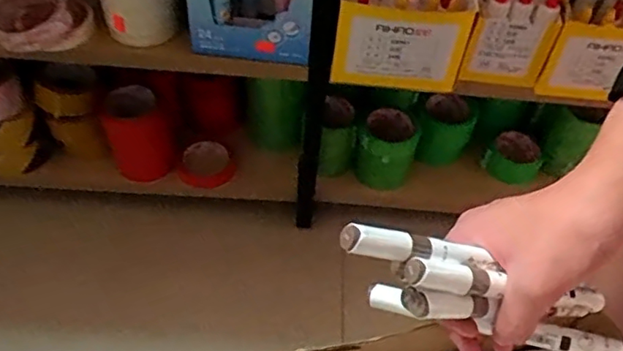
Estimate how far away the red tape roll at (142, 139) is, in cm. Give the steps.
Edge pixels: (122, 86), (156, 180)
Actual size ≈ 15.9 cm
Size in pixels = √((156 − 122)² + (180 − 86)²) = 100 px
Focal length ≈ 580 px
Depth = focal length × actual size ÷ size in pixels = 580 × 15.9 ÷ 100 = 92.2 cm
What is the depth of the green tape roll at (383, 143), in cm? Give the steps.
Edge pixels: (387, 107), (387, 190)
Actual size ≈ 13.9 cm
Size in pixels = 190 − 107 = 83 px
Depth = focal length × actual size ÷ size in pixels = 580 × 13.9 ÷ 83 = 97.1 cm
